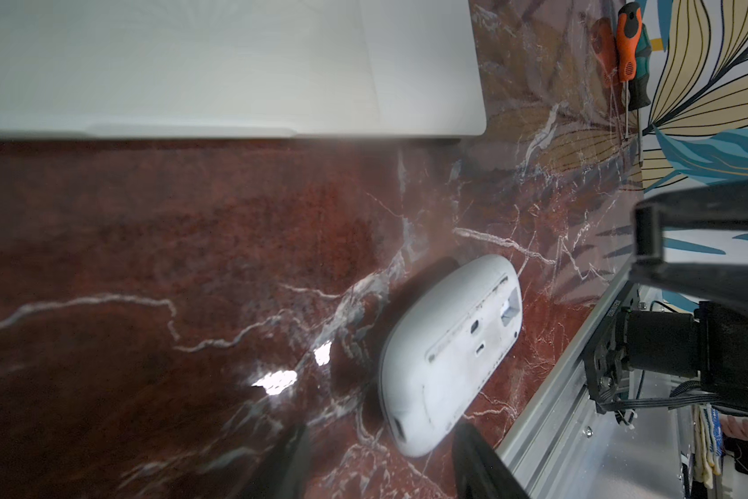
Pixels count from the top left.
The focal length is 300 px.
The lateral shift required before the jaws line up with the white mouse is 30 mm to the right.
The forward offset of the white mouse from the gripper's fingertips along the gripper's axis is 37 mm.
